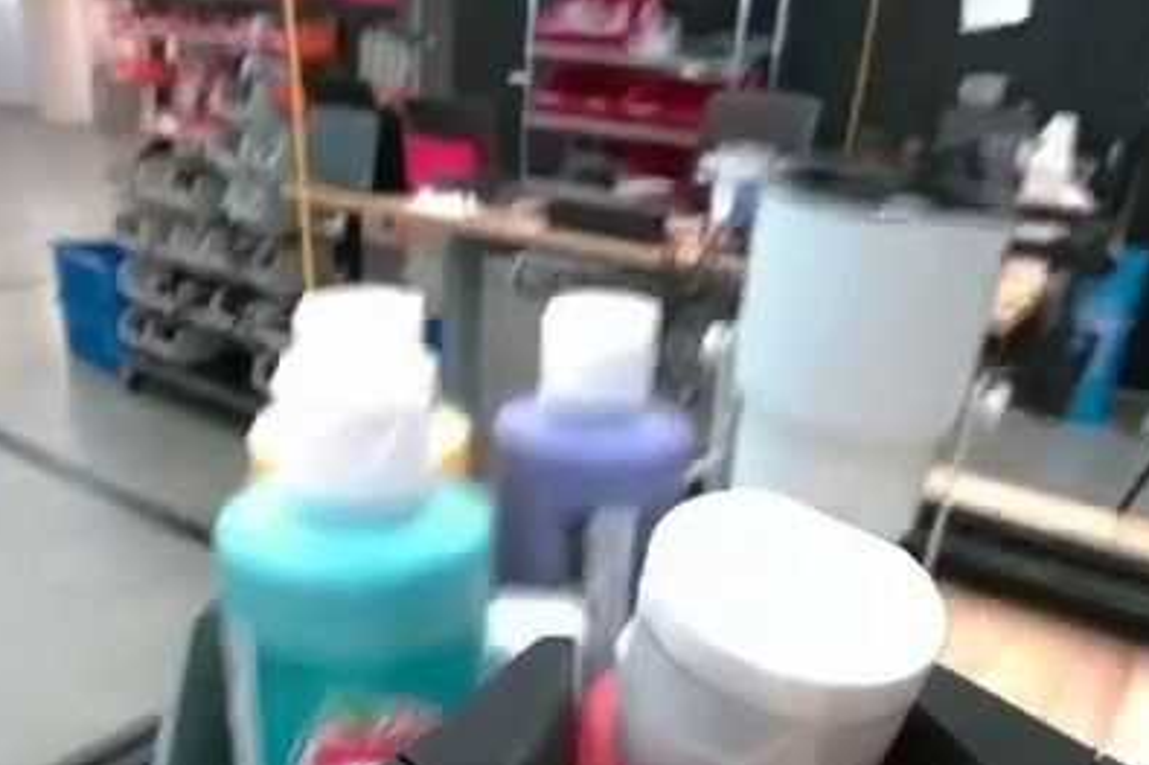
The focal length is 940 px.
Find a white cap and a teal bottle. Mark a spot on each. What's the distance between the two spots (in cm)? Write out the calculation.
White cap: at (600, 330), depth ≈ 22.6 cm
Teal bottle: at (353, 542), depth ≈ 16.2 cm
Difference across the image ≈ 6.4 cm
Depth difference = 22.6 − 16.2 = 6.4 cm
Total distance = √(difference across the image² + depth difference²) = √(6.4² + 6.4²) = 9.1 cm
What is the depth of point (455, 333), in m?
2.709
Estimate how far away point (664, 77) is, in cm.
448.9
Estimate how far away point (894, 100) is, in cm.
419.9
